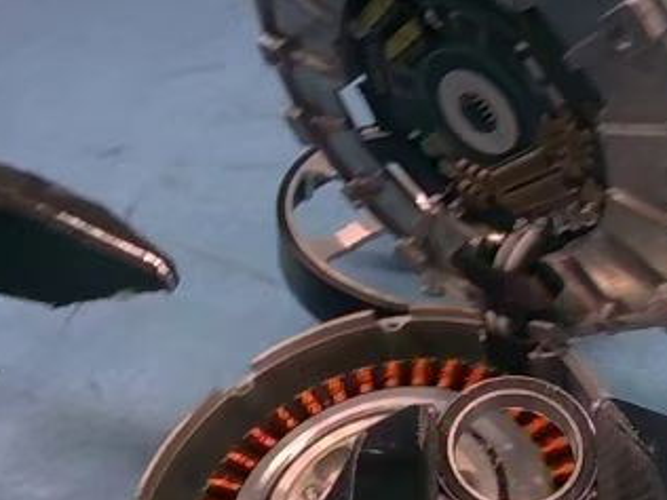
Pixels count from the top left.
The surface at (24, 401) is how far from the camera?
23.5 cm
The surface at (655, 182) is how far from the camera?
11.3 cm
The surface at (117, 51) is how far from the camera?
42.8 cm
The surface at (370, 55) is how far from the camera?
14.2 cm
